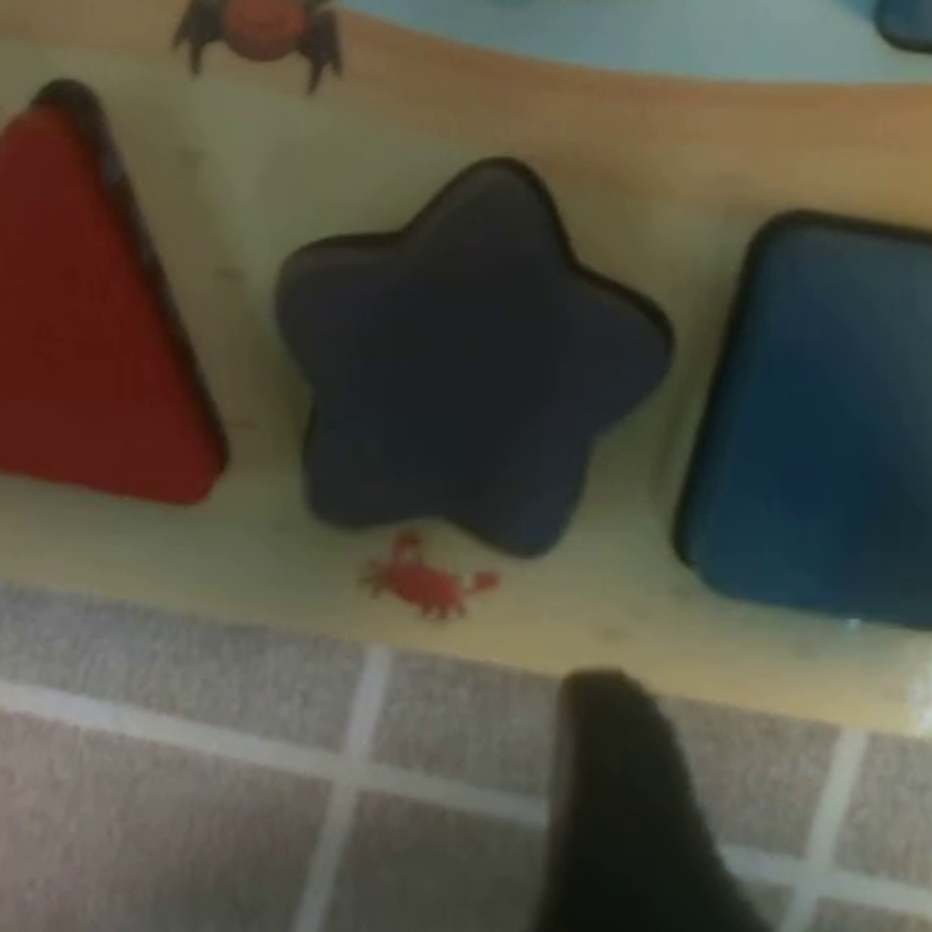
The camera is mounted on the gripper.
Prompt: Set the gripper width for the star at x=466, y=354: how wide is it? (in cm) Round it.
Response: I'd put it at 3 centimeters.

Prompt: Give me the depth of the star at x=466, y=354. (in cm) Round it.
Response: 13 centimeters from the camera.

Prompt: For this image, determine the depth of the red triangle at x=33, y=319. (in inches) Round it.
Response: The camera is 5 inches from the red triangle at x=33, y=319.

